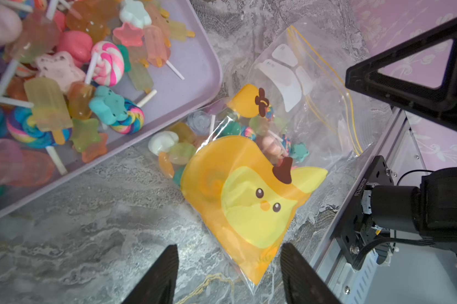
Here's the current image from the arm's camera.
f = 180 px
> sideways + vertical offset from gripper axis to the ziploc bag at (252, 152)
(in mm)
Right 18 mm / up 16 mm.
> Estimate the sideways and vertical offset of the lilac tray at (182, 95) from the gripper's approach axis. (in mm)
Left 45 mm / up 51 mm.
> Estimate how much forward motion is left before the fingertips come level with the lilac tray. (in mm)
About 112 mm.
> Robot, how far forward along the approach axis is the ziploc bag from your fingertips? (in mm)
About 73 mm.
